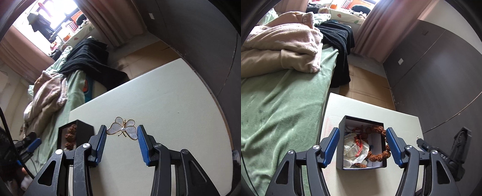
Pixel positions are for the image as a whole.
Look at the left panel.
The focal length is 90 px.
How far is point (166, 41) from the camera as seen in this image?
85.7cm

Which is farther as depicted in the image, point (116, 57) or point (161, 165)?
point (116, 57)

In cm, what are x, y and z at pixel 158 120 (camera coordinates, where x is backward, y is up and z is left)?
(-16.9, -4.4, -7.5)

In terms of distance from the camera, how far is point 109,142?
0.199m

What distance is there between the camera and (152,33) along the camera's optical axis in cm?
110.4

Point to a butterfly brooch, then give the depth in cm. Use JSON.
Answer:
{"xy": [123, 128], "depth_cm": 16.0}

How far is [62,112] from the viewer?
396 mm

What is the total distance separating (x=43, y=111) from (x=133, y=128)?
0.507 metres

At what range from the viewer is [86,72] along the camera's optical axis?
24.83 inches

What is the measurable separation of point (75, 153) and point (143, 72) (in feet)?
2.907

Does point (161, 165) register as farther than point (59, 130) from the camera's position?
No

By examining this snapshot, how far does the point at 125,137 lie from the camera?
0.187m

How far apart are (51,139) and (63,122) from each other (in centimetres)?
13.4

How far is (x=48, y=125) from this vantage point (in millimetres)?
424

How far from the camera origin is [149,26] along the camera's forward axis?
41.34 inches

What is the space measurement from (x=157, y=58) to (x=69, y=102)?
88.5 centimetres

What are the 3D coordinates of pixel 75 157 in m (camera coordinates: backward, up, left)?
(-0.059, -0.047, 0.037)

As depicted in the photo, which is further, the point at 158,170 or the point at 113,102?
the point at 113,102
